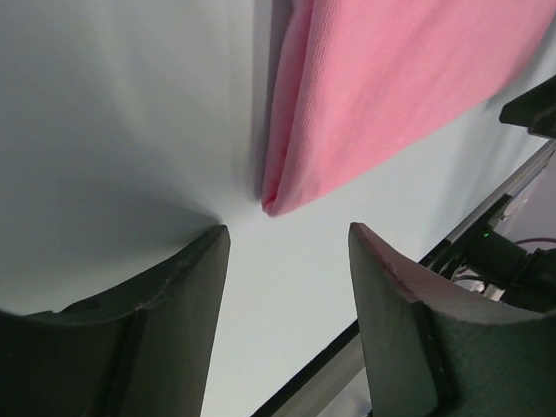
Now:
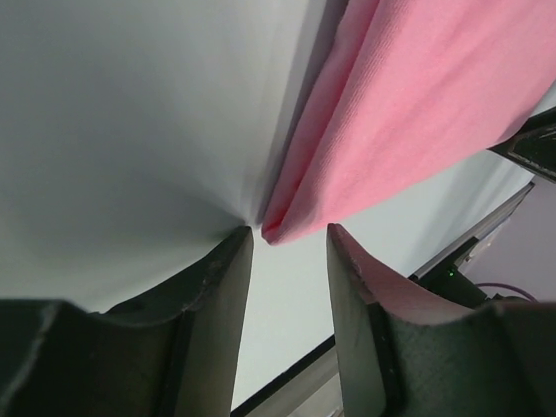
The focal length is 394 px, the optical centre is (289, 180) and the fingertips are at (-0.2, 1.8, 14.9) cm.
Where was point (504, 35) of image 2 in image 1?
out of view
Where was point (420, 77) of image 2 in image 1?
[391, 27]
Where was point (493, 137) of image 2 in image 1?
[497, 82]
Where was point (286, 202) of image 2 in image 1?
[278, 173]
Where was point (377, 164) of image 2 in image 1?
[367, 123]
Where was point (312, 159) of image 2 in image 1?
[293, 125]
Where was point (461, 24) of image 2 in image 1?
out of view
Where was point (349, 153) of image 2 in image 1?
[329, 114]
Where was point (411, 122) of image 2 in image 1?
[394, 76]
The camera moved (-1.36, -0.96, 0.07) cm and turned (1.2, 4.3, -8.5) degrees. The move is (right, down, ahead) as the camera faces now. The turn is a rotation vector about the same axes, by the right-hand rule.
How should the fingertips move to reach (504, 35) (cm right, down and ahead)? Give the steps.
In image 1: out of view, so can't triangulate
Depth by eye: about 17.4 cm
Right of the camera = (x - centre x) * depth / focal length = (504 - 289) * 17.4 / 394 = 9.5 cm
Down from the camera = (y - centre y) * depth / focal length = (35 - 180) * 17.4 / 394 = -6.4 cm
From the fingertips = (right, down, depth) - fingertips = (9.5, -6.4, 17.4) - (-0.2, 1.8, 14.9) = (9.7, -8.2, 2.5) cm
Between the fingers? no
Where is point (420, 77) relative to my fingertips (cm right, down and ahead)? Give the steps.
In image 1: (391, 27)
Lens distortion: small
Without the rotation = (391, 27) rotated by (-1.2, -4.3, 8.5) degrees = (380, 53)
Parallax in x = 380 - 420 = -40 px
Pixels from centre = 380 - 289 = 91 px
Depth = (focal length * move right - pixels from centre * move ahead) / parallax = (394 * (-1.36) - 91 * 0.07) / (-40) = (-535.84 - 6.37) / (-40) = -542.21 / (-40) = 13.6 cm
Right of the camera = (x - centre x) * depth / focal length = (420 - 289) * 13.6 / 394 = 4.5 cm
Down from the camera = (y - centre y) * depth / focal length = (77 - 180) * 13.6 / 394 = -3.6 cm
From the fingertips = (right, down, depth) - fingertips = (4.5, -3.6, 13.6) - (-0.2, 1.8, 14.9) = (4.7, -5.4, -1.3) cm
Between the fingers? no
